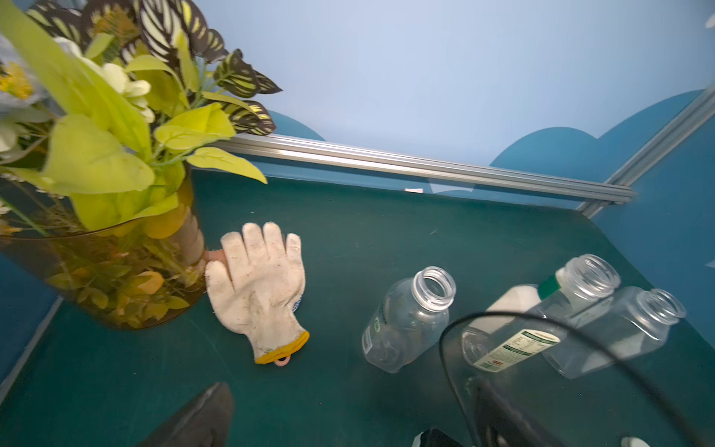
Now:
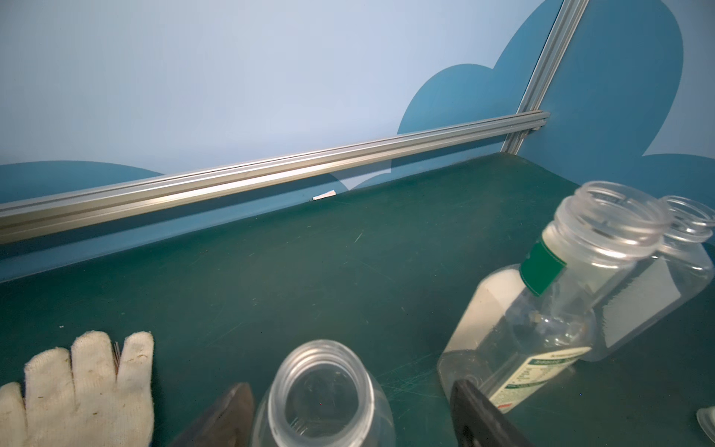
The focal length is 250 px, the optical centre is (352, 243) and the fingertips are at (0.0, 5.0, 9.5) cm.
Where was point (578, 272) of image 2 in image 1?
[566, 294]
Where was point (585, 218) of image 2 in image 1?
[579, 271]
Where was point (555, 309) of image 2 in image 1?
[548, 310]
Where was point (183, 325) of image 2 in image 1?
[315, 240]
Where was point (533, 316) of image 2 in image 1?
[536, 310]
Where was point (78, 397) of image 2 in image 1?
[269, 253]
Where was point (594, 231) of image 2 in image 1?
[581, 279]
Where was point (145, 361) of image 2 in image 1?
[298, 251]
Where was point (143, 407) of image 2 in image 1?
[300, 273]
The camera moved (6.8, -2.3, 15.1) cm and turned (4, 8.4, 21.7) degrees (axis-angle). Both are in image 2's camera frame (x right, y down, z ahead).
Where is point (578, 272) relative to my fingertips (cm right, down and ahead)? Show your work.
Match in image 1: (566, 294)
Lens distortion: small
Without the rotation = (566, 294) rotated by (-4, -8.4, -21.7) degrees = (517, 237)
Disparity in x = 517 − 578 = -61 px
Pixels from centre = 517 − 352 = 165 px
Depth = (focal length × move right − pixels from centre × move ahead) / disparity = (250 × 6.8 − 165 × 15.1) / (-61) = (1700 − 2491.5) / (-61) = -791.5 / (-61) = 13.0 cm
Right of the camera = (x − centre x) × depth / focal length = (578 − 352) × 13.0 / 250 = 11.8 cm
Down from the camera = (y − centre y) × depth / focal length = (272 − 243) × 13.0 / 250 = 1.5 cm
From the fingertips = (right, down, depth) − fingertips = (11.8, 1.5, 13.0) − (0.0, 5.0, 9.5) = (11.8, -3.5, 3.5) cm
Between the fingers? no
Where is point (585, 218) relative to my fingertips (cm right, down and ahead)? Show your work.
Match in image 1: (579, 271)
Lens distortion: small
Without the rotation = (579, 271) rotated by (-4, -8.4, -21.7) degrees = (518, 214)
Disparity in x = 518 − 585 = -67 px
Pixels from centre = 518 − 352 = 166 px
Depth = (focal length × move right − pixels from centre × move ahead) / disparity = (250 × 6.8 − 166 × 15.1) / (-67) = (1700 − 2506.6) / (-67) = -806.6 / (-67) = 12.0 cm
Right of the camera = (x − centre x) × depth / focal length = (585 − 352) × 12.0 / 250 = 11.2 cm
Down from the camera = (y − centre y) × depth / focal length = (218 − 243) × 12.0 / 250 = -1.2 cm
From the fingertips = (right, down, depth) − fingertips = (11.2, -1.2, 12.0) − (0.0, 5.0, 9.5) = (11.2, -6.2, 2.5) cm
Between the fingers? no
